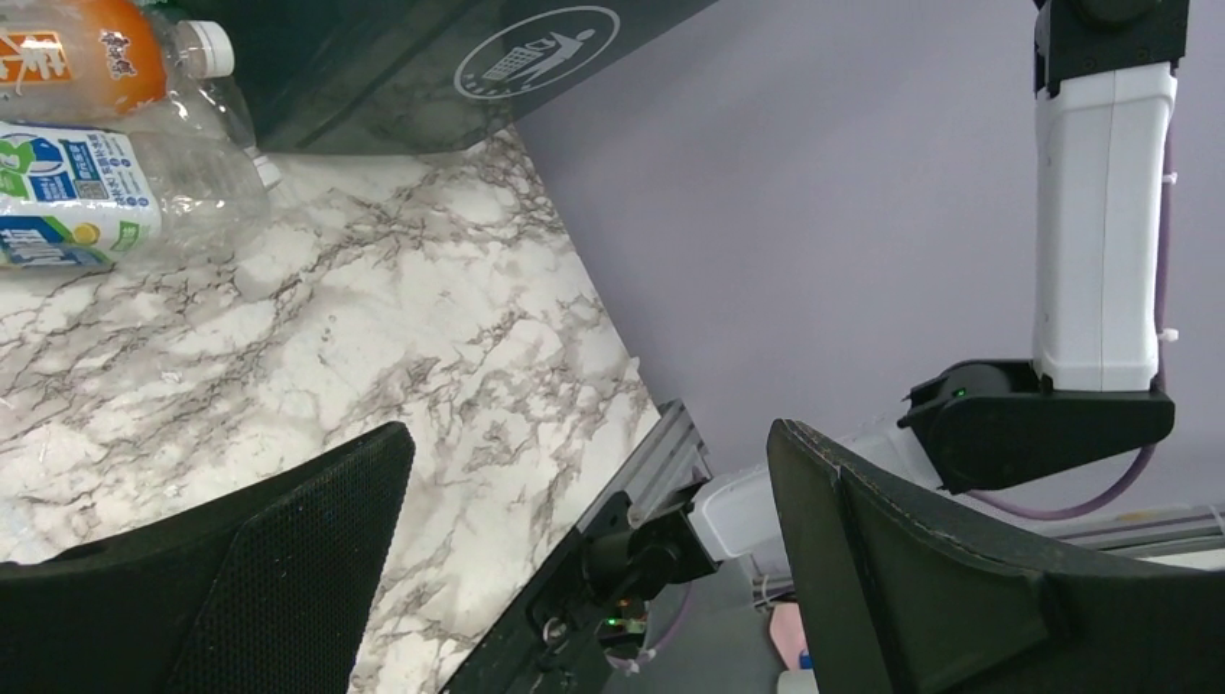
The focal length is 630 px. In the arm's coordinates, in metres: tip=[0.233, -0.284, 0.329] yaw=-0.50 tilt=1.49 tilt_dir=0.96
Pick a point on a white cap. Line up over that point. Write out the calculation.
White cap: at (210, 35)
Where the gripper would land: (107, 601)
Error right in the image ≈ -0.084 m (measured parallel to the ground, though from here the point appears right of the landing spot)
Error up in the image ≈ 0.290 m
Image right, in the arm's axes = (cos(yaw), sin(yaw)) = (cos(-0.50), sin(-0.50)) = (0.878, -0.479)
Image up, in the arm's axes = (-sin(yaw), cos(yaw)) = (0.479, 0.878)
Move = error right * image right + error up * image up = -0.084 * (0.878, -0.479) + 0.290 * (0.479, 0.878) = (0.065, 0.295) m
New position = tip + move = (0.233, -0.284) + (0.065, 0.295) = (0.298, 0.011) m
Distance to move = sqrt(0.065^2 + 0.295^2) = 0.302 m
Already lined up (within 0.02 m)? 0.302 >= 0.02, so no
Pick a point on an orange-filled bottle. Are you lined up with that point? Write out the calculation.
Orange-filled bottle: at (91, 57)
Where the gripper would land: (107, 601)
Error right in the image ≈ -0.119 m
Error up in the image ≈ 0.230 m
Image right, in the arm's axes = (cos(yaw), sin(yaw)) = (cos(-0.50), sin(-0.50)) = (0.878, -0.479)
Image up, in the arm's axes = (-sin(yaw), cos(yaw)) = (0.479, 0.878)
Move = error right * image right + error up * image up = -0.119 * (0.878, -0.479) + 0.230 * (0.479, 0.878) = (0.006, 0.259) m
New position = tip + move = (0.233, -0.284) + (0.006, 0.259) = (0.239, -0.025) m
Distance to move = sqrt(0.006^2 + 0.259^2) = 0.259 m
Lined up (within 0.02 m)? 0.259 >= 0.02, so no
